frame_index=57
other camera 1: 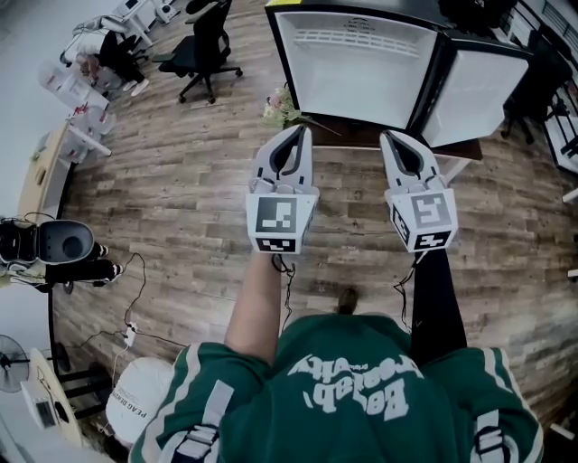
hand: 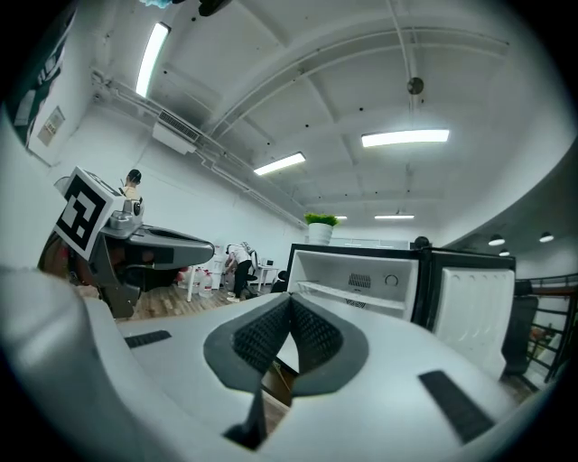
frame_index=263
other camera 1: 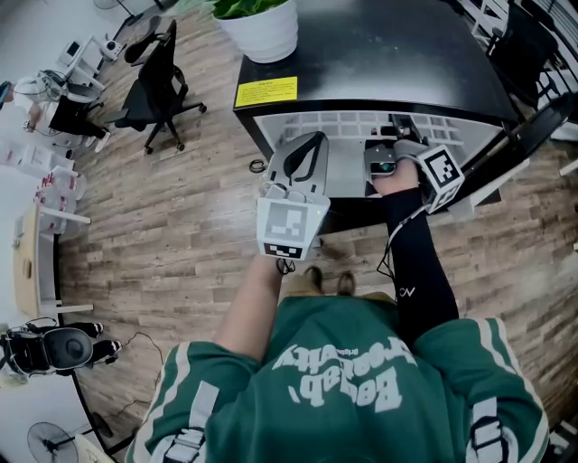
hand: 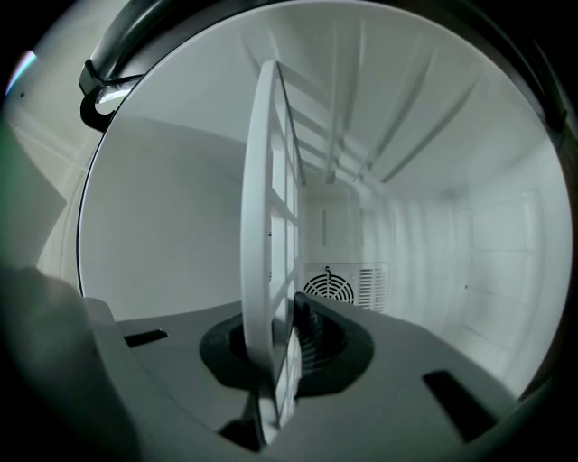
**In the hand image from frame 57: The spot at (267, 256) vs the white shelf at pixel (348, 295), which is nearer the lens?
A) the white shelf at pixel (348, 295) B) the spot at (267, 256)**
A

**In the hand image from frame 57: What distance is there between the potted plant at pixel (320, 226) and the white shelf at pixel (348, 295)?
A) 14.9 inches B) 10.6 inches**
B

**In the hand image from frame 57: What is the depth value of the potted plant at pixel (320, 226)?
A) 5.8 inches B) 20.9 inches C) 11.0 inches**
B

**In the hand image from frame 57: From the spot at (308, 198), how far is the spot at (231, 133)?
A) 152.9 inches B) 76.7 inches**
A

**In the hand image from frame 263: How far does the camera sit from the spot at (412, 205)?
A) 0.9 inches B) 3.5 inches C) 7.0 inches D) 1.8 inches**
C

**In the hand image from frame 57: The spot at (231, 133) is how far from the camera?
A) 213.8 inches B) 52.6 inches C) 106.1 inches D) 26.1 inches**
C

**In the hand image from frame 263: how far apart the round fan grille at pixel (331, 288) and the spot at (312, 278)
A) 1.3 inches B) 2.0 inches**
A

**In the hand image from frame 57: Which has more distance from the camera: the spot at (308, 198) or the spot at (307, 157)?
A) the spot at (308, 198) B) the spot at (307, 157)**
A

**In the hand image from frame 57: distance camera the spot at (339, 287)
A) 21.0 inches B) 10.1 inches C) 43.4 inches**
A

